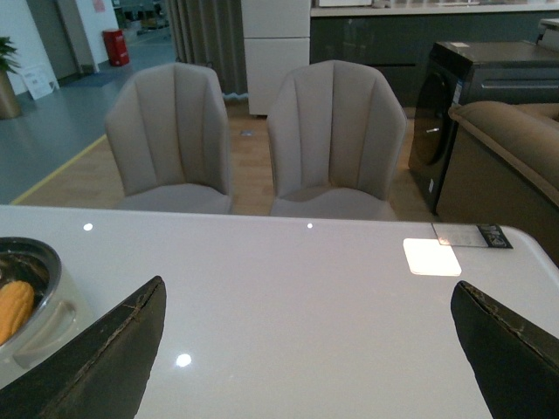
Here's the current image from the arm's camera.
> I want to know how far the point at (x=371, y=135) is from the camera. (Unit: mm) A rough figure will do. Spell it out.
one thousand one hundred seventy-five millimetres
> I want to know how far the point at (x=203, y=143) is from the camera. (Unit: mm) A rough figure will do. Spell it out.
one thousand three hundred nineteen millimetres
> I want to know how far the point at (x=128, y=399) is from the camera. (Unit: mm) A rough figure will do. Spell it out.
eighty millimetres
